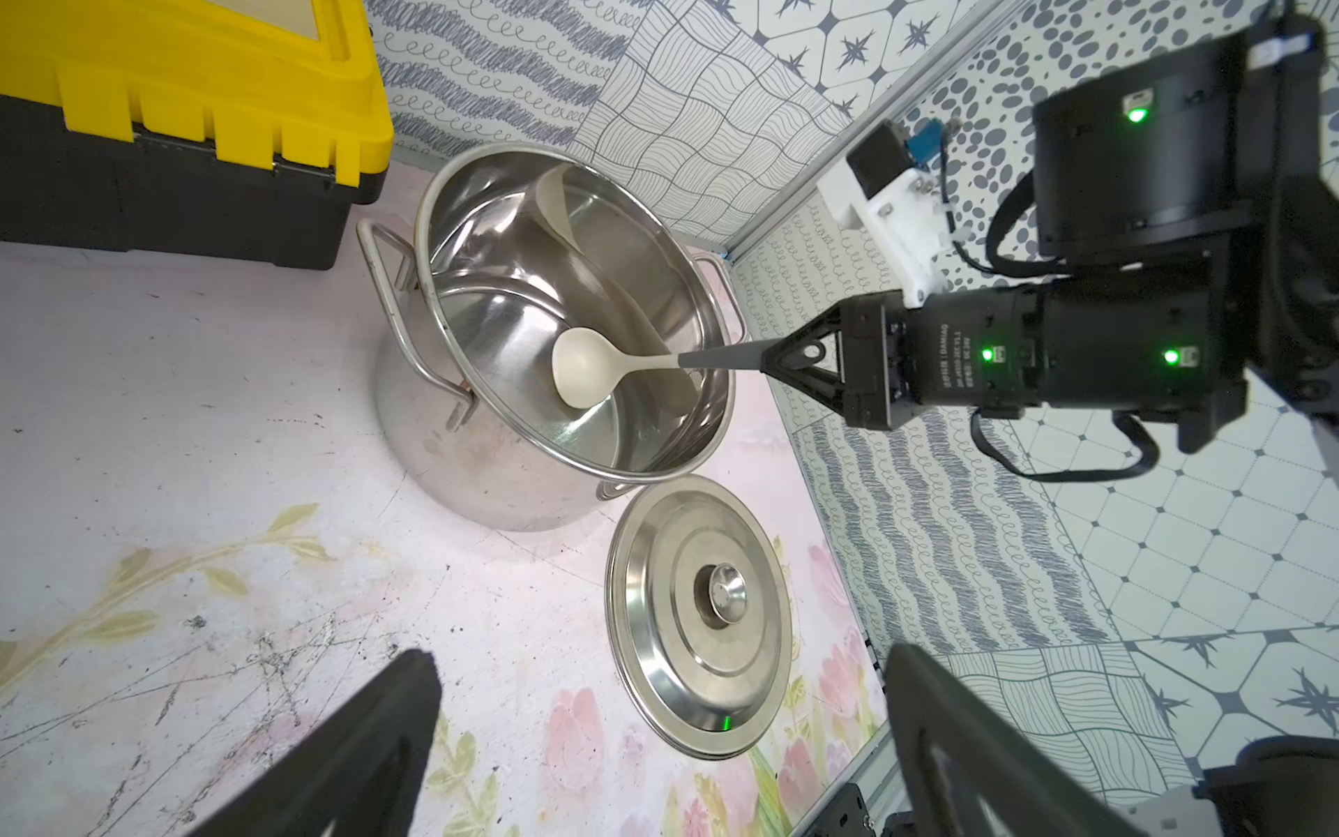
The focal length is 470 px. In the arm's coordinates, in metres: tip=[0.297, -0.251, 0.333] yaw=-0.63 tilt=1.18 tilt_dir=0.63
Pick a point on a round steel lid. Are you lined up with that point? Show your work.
Round steel lid: pixel (699, 602)
Going straight down, the gripper lands at: (374, 730)
Error right in the picture ~ 0.271 m
Error up in the picture ~ 0.109 m
Picture right, in the arm's axes = (cos(yaw), sin(yaw)) = (cos(-0.63), sin(-0.63)) = (0.808, -0.589)
Picture up, in the arm's axes = (-sin(yaw), cos(yaw)) = (0.589, 0.808)
Move = error right * picture right + error up * picture up = 0.271 * (0.808, -0.589) + 0.109 * (0.589, 0.808) = (0.283, -0.072) m
Target = tip + move = (0.297, -0.251) + (0.283, -0.072) = (0.580, -0.323) m
Distance to move = sqrt(0.283**2 + (-0.072)**2) = 0.292 m
Lined up (within 0.02 m)? 0.292 >= 0.02, so no
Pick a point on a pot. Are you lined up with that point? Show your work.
Pot: pixel (537, 254)
Going straight down, the gripper lands at: (374, 730)
Error right in the picture ~ 0.018 m
Error up in the picture ~ 0.376 m
Picture right, in the arm's axes = (cos(yaw), sin(yaw)) = (cos(-0.63), sin(-0.63)) = (0.808, -0.589)
Picture up, in the arm's axes = (-sin(yaw), cos(yaw)) = (0.589, 0.808)
Move = error right * picture right + error up * picture up = 0.018 * (0.808, -0.589) + 0.376 * (0.589, 0.808) = (0.236, 0.293) m
Target = tip + move = (0.297, -0.251) + (0.236, 0.293) = (0.533, 0.042) m
Distance to move = sqrt(0.236**2 + 0.293**2) = 0.376 m
Lined up (within 0.02 m)? 0.376 >= 0.02, so no
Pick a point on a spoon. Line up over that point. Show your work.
Spoon: pixel (593, 364)
Going straight down, the gripper lands at: (374, 730)
Error right in the picture ~ 0.108 m
Error up in the picture ~ 0.307 m
Picture right, in the arm's axes = (cos(yaw), sin(yaw)) = (cos(-0.63), sin(-0.63)) = (0.808, -0.589)
Picture up, in the arm's axes = (-sin(yaw), cos(yaw)) = (0.589, 0.808)
Move = error right * picture right + error up * picture up = 0.108 * (0.808, -0.589) + 0.307 * (0.589, 0.808) = (0.268, 0.184) m
Target = tip + move = (0.297, -0.251) + (0.268, 0.184) = (0.565, -0.067) m
Distance to move = sqrt(0.268**2 + 0.184**2) = 0.325 m
Lined up already (within 0.02 m)? 0.325 >= 0.02, so no
